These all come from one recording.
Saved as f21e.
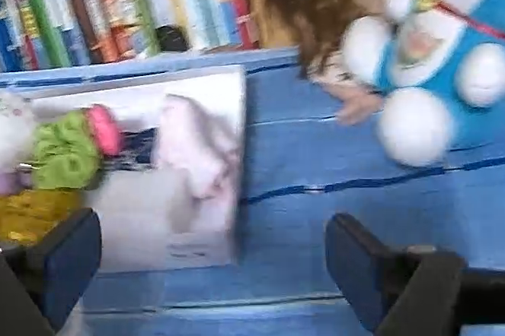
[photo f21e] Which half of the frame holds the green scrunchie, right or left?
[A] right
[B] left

B

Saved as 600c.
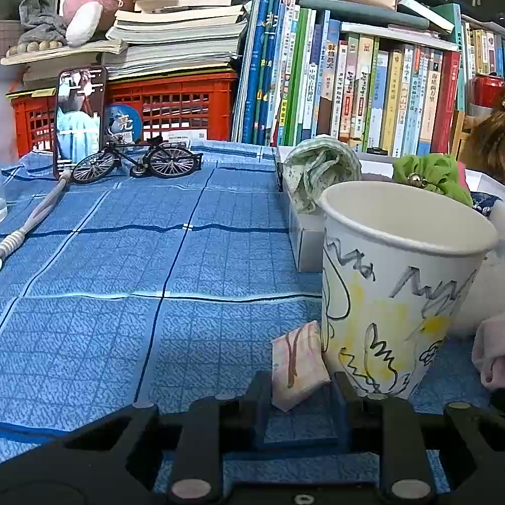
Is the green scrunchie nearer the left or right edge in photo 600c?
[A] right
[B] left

A

